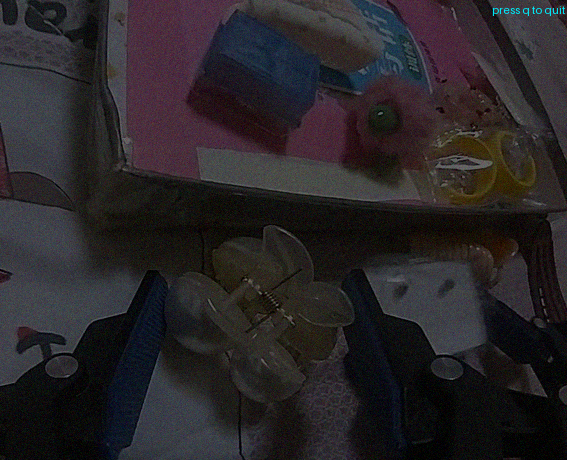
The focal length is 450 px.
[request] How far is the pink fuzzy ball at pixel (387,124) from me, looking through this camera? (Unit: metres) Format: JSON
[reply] {"estimate_m": 0.182}
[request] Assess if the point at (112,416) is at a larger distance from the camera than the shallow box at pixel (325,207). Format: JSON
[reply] {"estimate": false}
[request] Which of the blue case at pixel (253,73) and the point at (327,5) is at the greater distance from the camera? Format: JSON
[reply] {"estimate": "point at (327,5)"}
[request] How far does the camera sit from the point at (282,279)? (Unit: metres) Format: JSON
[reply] {"estimate_m": 0.112}
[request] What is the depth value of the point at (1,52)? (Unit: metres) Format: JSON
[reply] {"estimate_m": 0.122}
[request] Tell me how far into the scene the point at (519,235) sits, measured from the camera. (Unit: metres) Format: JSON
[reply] {"estimate_m": 0.261}
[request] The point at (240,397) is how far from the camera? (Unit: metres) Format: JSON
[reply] {"estimate_m": 0.130}
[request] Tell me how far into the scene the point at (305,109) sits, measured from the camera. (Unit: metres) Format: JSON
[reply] {"estimate_m": 0.163}
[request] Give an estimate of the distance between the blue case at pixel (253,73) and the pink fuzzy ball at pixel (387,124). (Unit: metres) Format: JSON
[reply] {"estimate_m": 0.064}
